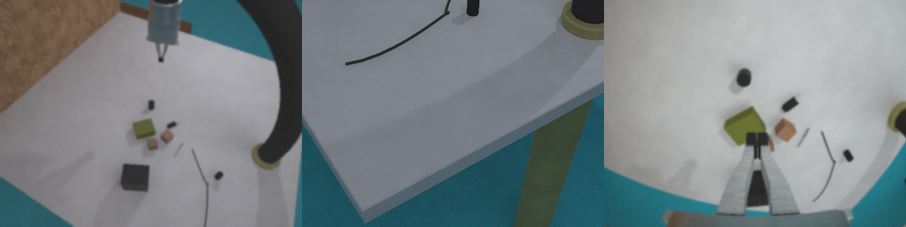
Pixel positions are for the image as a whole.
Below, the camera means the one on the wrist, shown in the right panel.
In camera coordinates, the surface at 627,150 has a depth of 44.9 cm.
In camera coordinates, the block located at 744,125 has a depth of 36.0 cm.
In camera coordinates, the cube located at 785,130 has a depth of 36.7 cm.
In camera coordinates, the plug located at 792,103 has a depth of 35.8 cm.
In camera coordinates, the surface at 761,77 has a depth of 34.4 cm.
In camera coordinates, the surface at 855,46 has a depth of 31.0 cm.
